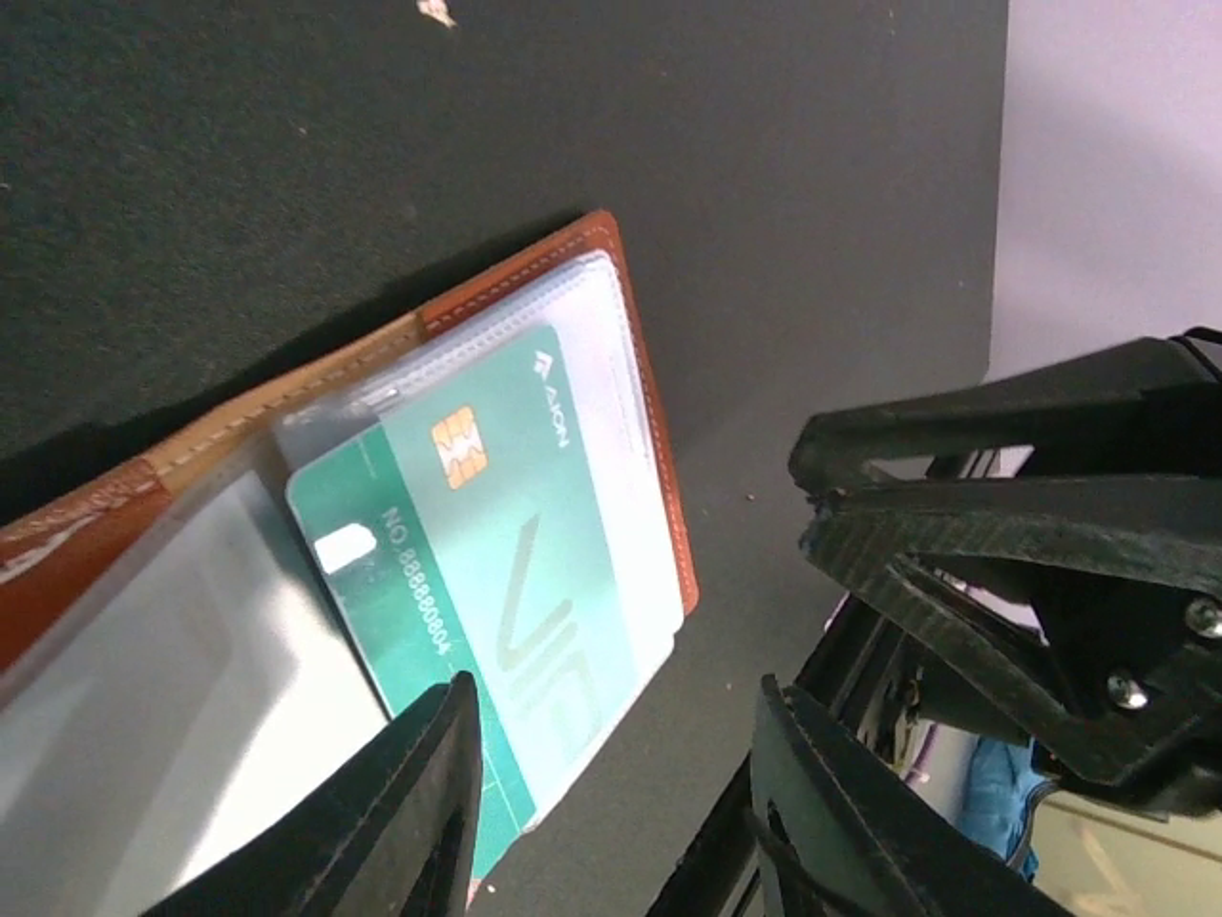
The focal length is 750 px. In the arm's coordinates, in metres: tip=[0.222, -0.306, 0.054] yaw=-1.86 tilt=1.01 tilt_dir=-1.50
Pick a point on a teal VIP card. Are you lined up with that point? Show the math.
Teal VIP card: at (451, 524)
Where the gripper would land if lowered straight down: (421, 656)
Error right in the image ≈ 0.008 m
Error up in the image ≈ 0.020 m
Image right, in the arm's axes = (cos(yaw), sin(yaw)) = (cos(-1.86), sin(-1.86)) = (-0.285, -0.958)
Image up, in the arm's axes = (-sin(yaw), cos(yaw)) = (0.958, -0.285)
Move = error right · image right + error up · image up = 0.008 · (-0.285, -0.958) + 0.020 · (0.958, -0.285) = (0.017, -0.013) m
Target = tip + move = (0.222, -0.306) + (0.017, -0.013) = (0.239, -0.319) m
Length of the move = √(0.017² + (-0.013)²) = 0.021 m
Lined up (within 0.02 m)? 0.021 ≥ 0.02, so no
